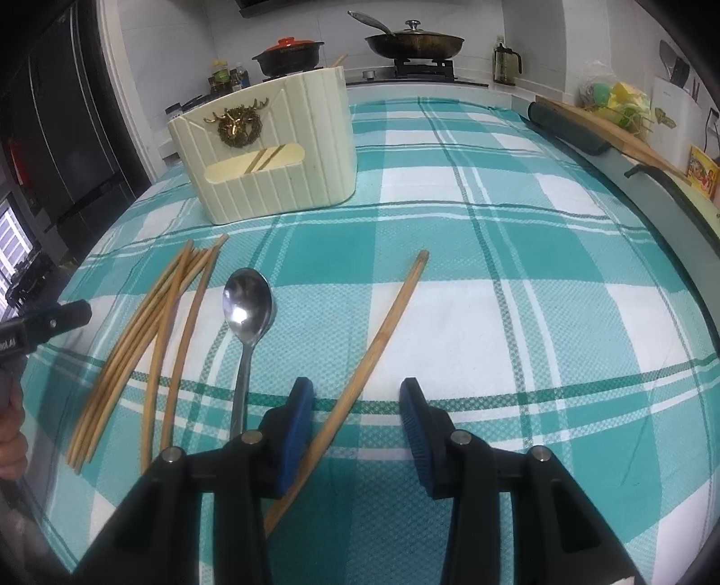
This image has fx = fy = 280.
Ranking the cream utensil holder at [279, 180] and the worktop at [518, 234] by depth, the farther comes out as the cream utensil holder.
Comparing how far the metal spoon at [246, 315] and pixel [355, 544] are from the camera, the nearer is pixel [355, 544].
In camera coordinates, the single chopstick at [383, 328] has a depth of 0.148 metres.
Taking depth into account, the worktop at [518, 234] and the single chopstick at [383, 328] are 0.138 metres apart.
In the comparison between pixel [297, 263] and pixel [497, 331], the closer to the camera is pixel [497, 331].
